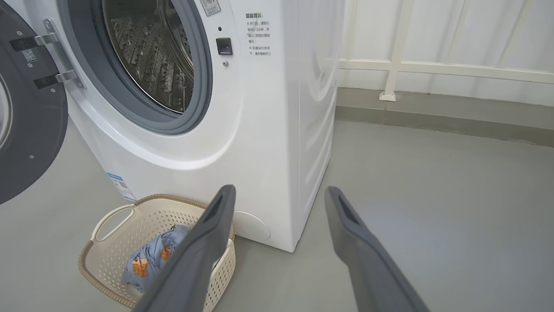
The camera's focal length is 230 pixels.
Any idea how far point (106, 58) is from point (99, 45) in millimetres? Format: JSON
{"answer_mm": 26}
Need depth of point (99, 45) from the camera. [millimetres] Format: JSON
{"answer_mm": 441}
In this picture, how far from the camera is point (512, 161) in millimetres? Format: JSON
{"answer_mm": 776}
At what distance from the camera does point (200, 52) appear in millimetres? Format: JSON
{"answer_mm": 330}
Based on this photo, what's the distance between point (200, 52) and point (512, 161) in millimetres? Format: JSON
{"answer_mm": 1036}
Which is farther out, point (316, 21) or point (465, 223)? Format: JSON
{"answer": "point (465, 223)"}
